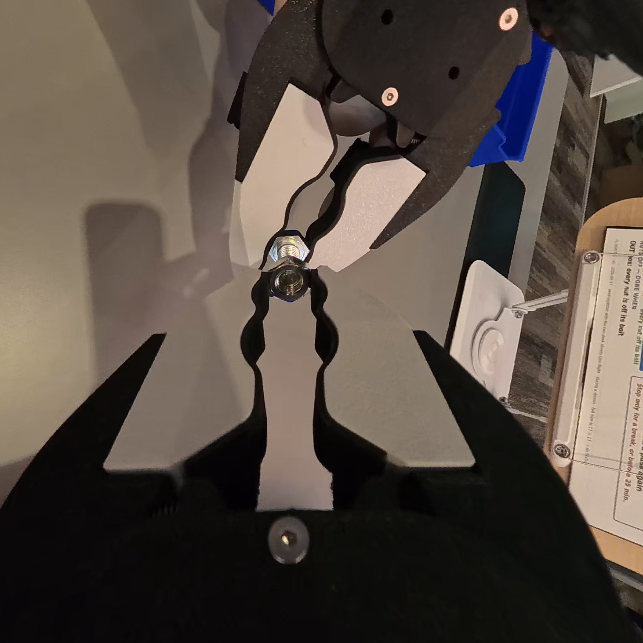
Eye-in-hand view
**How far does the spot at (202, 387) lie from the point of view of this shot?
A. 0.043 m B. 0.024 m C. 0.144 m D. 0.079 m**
D. 0.079 m

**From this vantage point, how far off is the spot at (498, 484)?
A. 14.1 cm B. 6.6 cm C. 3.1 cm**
B. 6.6 cm

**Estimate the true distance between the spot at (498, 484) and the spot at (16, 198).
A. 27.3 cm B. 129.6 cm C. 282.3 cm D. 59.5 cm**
A. 27.3 cm

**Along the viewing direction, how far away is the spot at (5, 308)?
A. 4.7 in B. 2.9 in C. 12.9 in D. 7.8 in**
D. 7.8 in

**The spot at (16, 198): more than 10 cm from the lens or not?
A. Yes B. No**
A. Yes

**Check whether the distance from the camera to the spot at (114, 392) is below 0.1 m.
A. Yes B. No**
A. Yes

